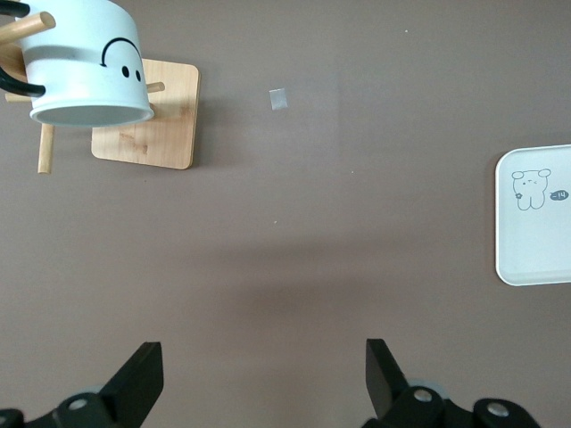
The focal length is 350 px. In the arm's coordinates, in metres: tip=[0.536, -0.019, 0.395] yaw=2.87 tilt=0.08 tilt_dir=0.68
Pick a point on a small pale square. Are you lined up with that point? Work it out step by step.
Small pale square: pixel (279, 98)
Spot straight below the gripper: (294, 217)
Error right in the picture ≈ -0.020 m
Error up in the picture ≈ 0.187 m
Picture right, in the arm's axes = (cos(yaw), sin(yaw)) = (cos(2.87), sin(2.87)) = (-0.963, 0.268)
Picture up, in the arm's axes = (-sin(yaw), cos(yaw)) = (-0.268, -0.963)
Move = error right × picture right + error up × picture up = -0.020 × (-0.963, 0.268) + 0.187 × (-0.268, -0.963) = (-0.031, -0.185) m
Goal = tip + move = (0.536, -0.019) + (-0.031, -0.185) = (0.505, -0.204) m
Length of the move = √((-0.031)² + (-0.185)²) = 0.188 m
Lined up (within 0.02 m)? 0.188 ≥ 0.02, so no
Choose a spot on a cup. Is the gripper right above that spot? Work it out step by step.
Cup: pixel (86, 68)
Spot straight below the gripper: (294, 217)
Error right in the picture ≈ -0.148 m
Error up in the picture ≈ 0.162 m
Picture right, in the arm's axes = (cos(yaw), sin(yaw)) = (cos(2.87), sin(2.87)) = (-0.963, 0.268)
Picture up, in the arm's axes = (-sin(yaw), cos(yaw)) = (-0.268, -0.963)
Move = error right × picture right + error up × picture up = -0.148 × (-0.963, 0.268) + 0.162 × (-0.268, -0.963) = (0.099, -0.196) m
Goal = tip + move = (0.536, -0.019) + (0.099, -0.196) = (0.635, -0.215) m
Length of the move = √(0.099² + (-0.196)²) = 0.220 m
Lined up (within 0.02 m)? 0.220 ≥ 0.02, so no
